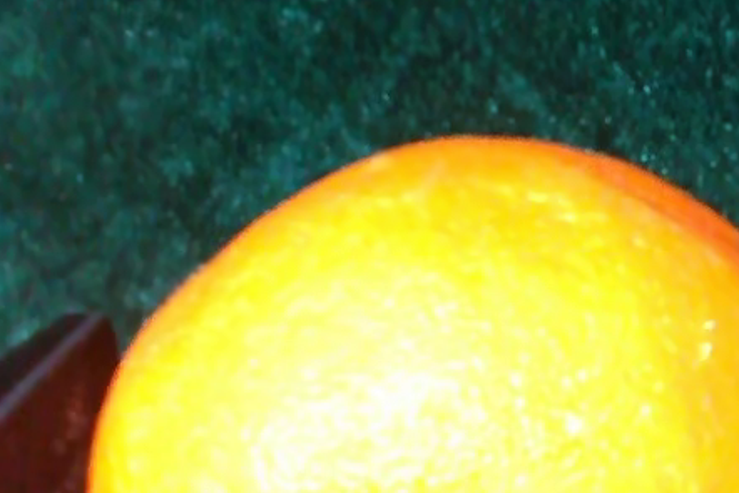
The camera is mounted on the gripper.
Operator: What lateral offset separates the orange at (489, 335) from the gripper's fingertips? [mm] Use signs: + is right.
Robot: -4
